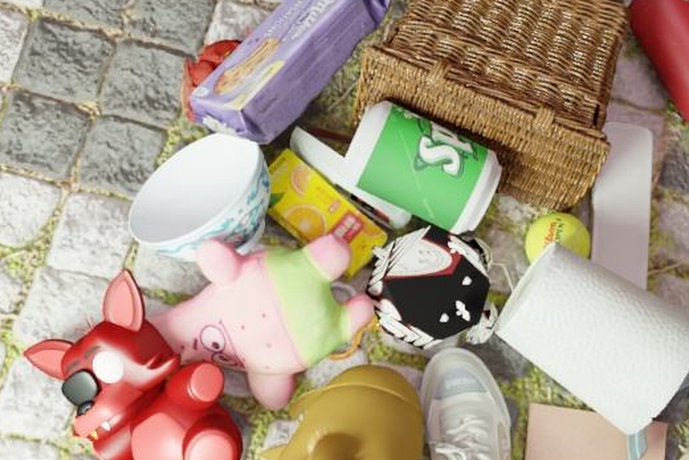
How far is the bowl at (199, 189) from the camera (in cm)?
115.4
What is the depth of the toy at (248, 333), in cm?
113.4
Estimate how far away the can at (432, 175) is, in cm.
116.6
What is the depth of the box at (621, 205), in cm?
126.6
